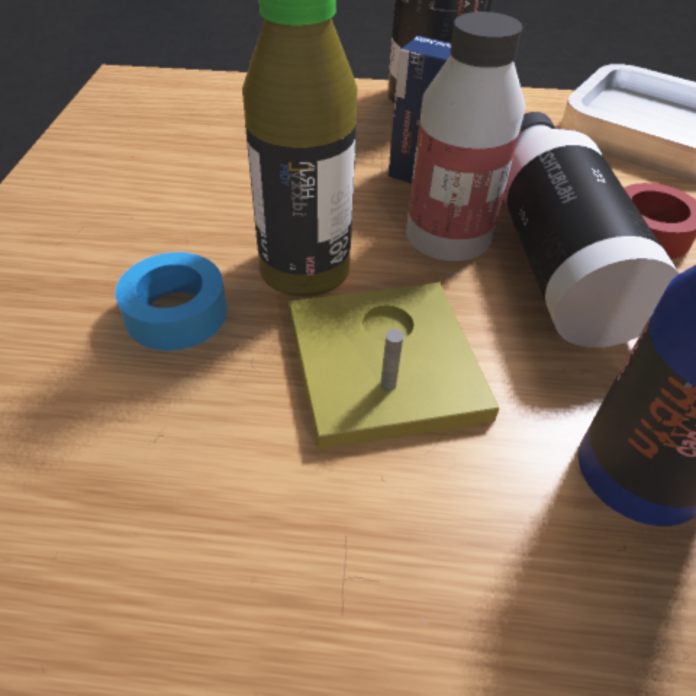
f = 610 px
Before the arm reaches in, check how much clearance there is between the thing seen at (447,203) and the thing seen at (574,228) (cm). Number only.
0.4

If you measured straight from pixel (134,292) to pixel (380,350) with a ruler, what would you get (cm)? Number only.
12.2

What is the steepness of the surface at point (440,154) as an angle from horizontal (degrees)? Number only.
90

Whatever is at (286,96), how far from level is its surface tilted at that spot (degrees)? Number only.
67

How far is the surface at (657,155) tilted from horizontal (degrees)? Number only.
90

